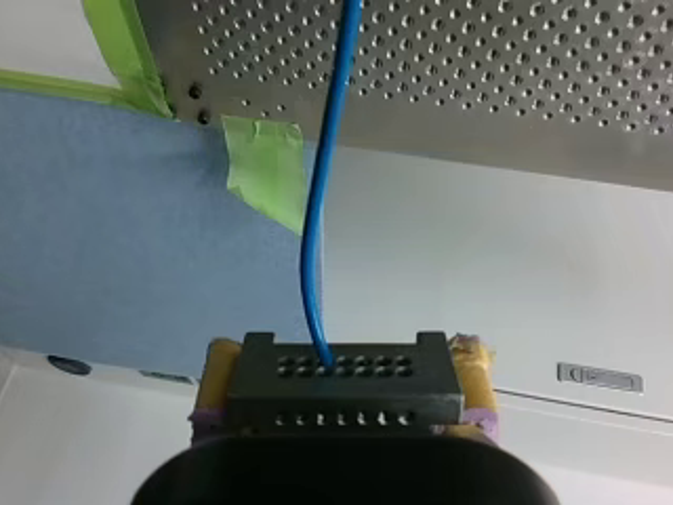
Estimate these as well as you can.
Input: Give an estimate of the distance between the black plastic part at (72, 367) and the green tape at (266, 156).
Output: Roughly 73.6 centimetres
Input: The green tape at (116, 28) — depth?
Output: Roughly 48.5 centimetres
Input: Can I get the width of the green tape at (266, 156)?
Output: Roughly 7.0 centimetres
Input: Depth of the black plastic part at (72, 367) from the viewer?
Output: Roughly 112.7 centimetres
